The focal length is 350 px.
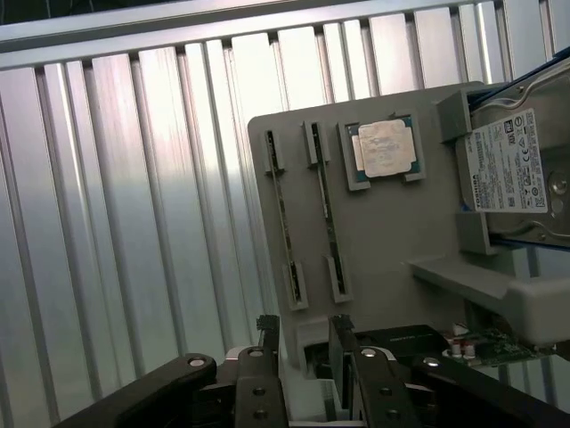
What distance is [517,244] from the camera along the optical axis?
0.242m

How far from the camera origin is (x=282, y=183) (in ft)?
0.960

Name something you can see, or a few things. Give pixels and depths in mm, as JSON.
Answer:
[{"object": "silver processor chip", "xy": [385, 147], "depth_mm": 281}, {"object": "hard drive", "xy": [517, 165], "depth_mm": 220}, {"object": "tray", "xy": [383, 241], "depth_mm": 295}]

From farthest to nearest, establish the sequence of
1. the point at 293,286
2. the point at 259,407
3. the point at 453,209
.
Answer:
the point at 453,209 → the point at 293,286 → the point at 259,407

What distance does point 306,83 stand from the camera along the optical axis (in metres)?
0.299

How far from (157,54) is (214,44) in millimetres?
49

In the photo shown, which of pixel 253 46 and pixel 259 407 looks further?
pixel 253 46

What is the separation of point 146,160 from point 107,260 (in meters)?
0.092

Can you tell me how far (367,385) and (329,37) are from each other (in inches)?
11.41

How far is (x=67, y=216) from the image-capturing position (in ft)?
0.973

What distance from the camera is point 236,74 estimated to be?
0.298 metres

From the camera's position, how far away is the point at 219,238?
0.984 ft

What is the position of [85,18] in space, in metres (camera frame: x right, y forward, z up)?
(-0.166, 0.291, 0.168)

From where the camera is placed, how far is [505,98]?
8.79 inches

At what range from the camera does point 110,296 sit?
0.299 m

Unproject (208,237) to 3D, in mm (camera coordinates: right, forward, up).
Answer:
(-64, 300, -16)

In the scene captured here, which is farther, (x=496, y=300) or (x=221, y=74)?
(x=221, y=74)

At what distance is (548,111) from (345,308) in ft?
0.637
